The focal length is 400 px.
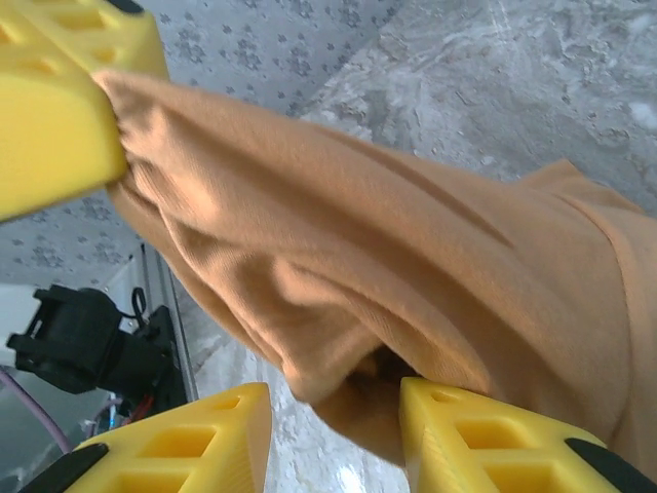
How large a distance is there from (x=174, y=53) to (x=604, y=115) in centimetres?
54.8

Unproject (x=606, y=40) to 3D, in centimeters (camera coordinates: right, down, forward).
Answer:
(24.6, -18.4, 35.4)

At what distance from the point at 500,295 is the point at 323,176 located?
41mm

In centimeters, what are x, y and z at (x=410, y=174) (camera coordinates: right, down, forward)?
(1.6, -1.5, 8.0)

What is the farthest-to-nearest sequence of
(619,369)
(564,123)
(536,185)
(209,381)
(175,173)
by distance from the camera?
1. (209,381)
2. (564,123)
3. (536,185)
4. (619,369)
5. (175,173)

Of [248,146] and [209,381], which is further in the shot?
[209,381]

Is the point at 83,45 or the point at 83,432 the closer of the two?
the point at 83,45

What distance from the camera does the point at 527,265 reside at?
8.4 centimetres

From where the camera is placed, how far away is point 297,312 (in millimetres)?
81

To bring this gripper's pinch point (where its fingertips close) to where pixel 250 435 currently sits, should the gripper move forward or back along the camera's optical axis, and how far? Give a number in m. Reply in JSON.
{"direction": "back", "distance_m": 0.018}

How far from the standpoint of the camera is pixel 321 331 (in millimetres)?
83

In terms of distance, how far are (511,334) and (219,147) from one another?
0.067 metres

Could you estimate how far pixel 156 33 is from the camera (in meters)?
0.091

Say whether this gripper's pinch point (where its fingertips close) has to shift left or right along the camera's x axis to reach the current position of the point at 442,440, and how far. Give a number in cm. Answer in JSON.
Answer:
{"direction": "right", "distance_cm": 1.7}

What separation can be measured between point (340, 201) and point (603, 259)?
0.069m

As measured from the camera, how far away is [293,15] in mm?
622

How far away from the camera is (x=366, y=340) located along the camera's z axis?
0.082 meters

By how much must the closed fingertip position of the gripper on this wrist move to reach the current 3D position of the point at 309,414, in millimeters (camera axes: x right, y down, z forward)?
(-17, 99, 229)

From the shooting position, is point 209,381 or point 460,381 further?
point 209,381

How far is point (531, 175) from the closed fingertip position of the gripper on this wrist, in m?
0.274

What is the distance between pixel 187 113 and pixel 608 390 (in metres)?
0.104

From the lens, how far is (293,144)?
0.230ft

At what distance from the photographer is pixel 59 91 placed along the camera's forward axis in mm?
64

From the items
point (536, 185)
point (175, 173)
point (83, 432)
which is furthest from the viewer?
point (83, 432)

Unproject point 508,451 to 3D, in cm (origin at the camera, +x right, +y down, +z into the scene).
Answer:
(2.7, 3.1, 6.0)

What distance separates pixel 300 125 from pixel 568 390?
0.079 meters

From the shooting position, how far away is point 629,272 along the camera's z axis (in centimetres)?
9.6
